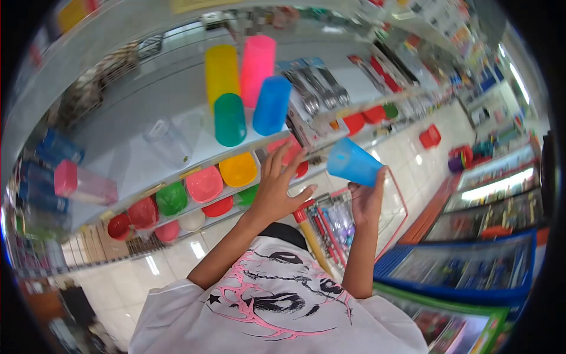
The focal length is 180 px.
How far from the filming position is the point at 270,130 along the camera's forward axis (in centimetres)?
41.0

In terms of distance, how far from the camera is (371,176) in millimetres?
334

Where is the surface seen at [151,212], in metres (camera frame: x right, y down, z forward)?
(-0.577, 0.161, 0.678)

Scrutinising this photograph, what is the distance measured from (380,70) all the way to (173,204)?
1110mm

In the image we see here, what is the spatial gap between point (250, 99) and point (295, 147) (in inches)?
19.72

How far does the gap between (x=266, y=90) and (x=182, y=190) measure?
634mm

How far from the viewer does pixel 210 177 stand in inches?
29.08

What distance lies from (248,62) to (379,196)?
38.8cm

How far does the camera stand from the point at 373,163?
328 millimetres

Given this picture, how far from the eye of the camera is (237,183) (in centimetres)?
80.4

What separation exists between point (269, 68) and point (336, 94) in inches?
9.52

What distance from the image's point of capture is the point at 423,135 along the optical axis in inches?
73.76

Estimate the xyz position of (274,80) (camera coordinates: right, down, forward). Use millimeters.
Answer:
(-4, -176, 299)

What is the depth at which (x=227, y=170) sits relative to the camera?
0.80 metres

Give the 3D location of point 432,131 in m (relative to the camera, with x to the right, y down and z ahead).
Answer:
(2.336, -0.693, 1.916)

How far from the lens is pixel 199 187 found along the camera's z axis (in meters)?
0.72

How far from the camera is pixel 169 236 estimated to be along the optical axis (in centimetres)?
112.2

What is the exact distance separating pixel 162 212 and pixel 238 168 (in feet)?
1.37
